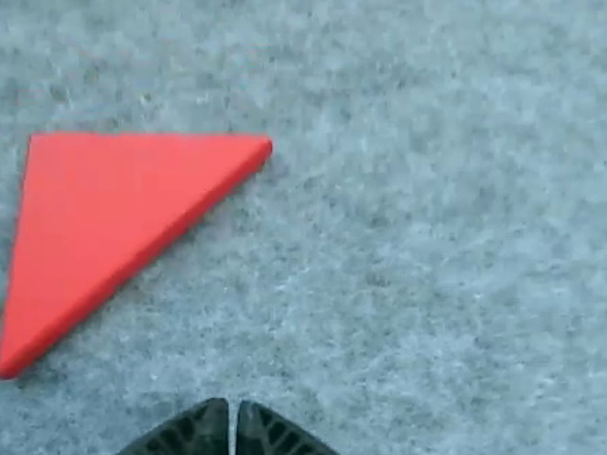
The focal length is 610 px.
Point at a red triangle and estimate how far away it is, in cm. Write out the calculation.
Location: (106, 233)
Opposite edges: (31, 135), (143, 267)
Apparent span = sqrt((143 - 31)^2 + (267 - 135)^2) = 173 px
Real span ≈ 5.1 cm
Distance = focal length * real span / apparent span = 610 * 5.1 / 173 = 18.0 cm
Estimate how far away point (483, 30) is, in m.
0.188
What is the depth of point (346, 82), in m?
0.185
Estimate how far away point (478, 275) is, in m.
0.169
